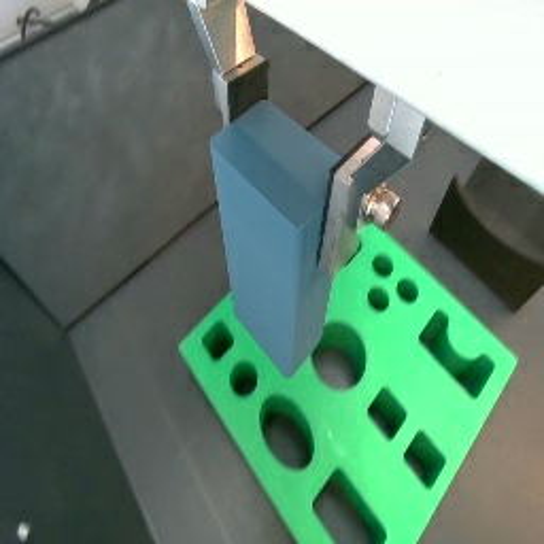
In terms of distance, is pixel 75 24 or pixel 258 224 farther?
pixel 75 24

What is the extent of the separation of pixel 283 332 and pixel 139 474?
241 mm

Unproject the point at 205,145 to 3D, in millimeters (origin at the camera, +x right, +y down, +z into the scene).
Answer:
(-80, -128, 438)

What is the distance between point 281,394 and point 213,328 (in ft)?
0.28

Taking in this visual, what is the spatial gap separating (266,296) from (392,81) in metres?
0.10

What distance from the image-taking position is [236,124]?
0.456 feet

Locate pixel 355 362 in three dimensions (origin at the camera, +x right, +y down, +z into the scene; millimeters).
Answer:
(94, 69, 348)

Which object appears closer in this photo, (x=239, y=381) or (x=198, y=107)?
(x=239, y=381)

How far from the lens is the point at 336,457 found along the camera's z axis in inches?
11.00

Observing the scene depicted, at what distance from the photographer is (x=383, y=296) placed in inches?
13.56

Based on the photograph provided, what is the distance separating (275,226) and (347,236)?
1.05 inches

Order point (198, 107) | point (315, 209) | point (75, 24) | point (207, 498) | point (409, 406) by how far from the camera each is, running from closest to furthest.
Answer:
1. point (315, 209)
2. point (409, 406)
3. point (207, 498)
4. point (75, 24)
5. point (198, 107)

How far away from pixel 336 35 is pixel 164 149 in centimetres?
37.3

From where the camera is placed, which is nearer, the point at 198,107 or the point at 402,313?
the point at 402,313

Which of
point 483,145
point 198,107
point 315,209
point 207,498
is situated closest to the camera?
point 483,145

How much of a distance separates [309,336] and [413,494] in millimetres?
165

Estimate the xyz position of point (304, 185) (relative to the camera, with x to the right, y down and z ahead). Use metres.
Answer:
(0.015, -0.025, 0.124)

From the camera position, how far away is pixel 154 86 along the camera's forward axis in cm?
40.2

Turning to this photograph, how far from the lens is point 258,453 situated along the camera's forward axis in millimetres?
284

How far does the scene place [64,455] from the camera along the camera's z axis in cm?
27.8

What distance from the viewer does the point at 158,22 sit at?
396 millimetres

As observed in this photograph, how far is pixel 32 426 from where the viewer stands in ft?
0.87

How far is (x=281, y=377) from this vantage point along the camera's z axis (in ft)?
1.01
